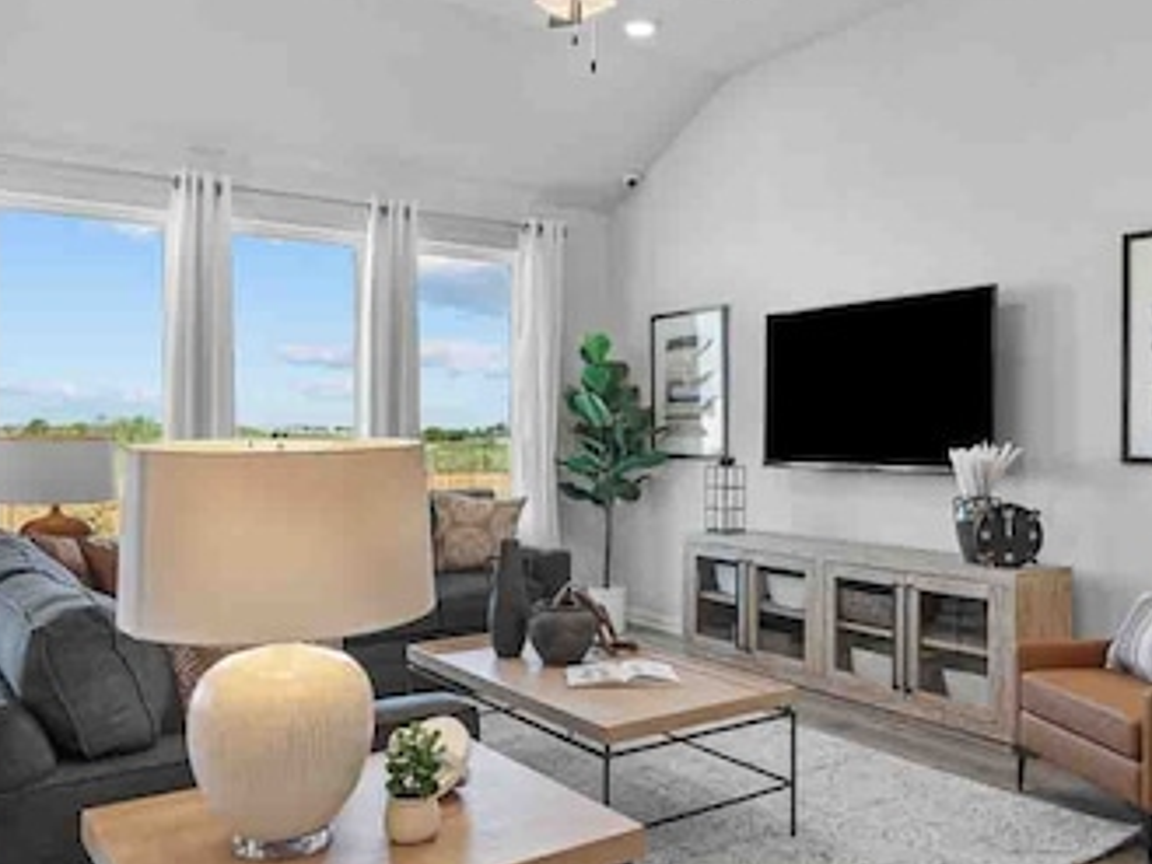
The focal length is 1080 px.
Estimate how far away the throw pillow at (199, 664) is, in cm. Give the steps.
Opposite edges: (234, 648), (181, 708)
Physical size ≈ 17.5 cm
Size in the image = √((234 - 181)² + (708 - 648)²) = 80 px
Distance = focal length · physical size / size in the image = 1080 · 17.5 / 80 = 236.2 cm
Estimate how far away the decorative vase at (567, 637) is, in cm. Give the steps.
Opposite edges: (527, 637), (598, 637)
Physical size ≈ 23.4 cm
Size in the image = 598 - 527 = 71 px
Distance = focal length · physical size / size in the image = 1080 · 23.4 / 71 = 355.9 cm
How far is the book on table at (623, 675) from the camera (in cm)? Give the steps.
Opposite edges: (565, 675), (676, 669)
Physical size ≈ 35.4 cm
Size in the image = √((676 - 565)² + (675 - 669)²) = 111 px
Distance = focal length · physical size / size in the image = 1080 · 35.4 / 111 = 344.4 cm
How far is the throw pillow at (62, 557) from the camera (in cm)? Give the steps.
Opposite edges: (28, 532), (93, 585)
Physical size ≈ 30.6 cm
Size in the image = √((93 - 28)² + (585 - 532)²) = 84 px
Distance = focal length · physical size / size in the image = 1080 · 30.6 / 84 = 393.4 cm
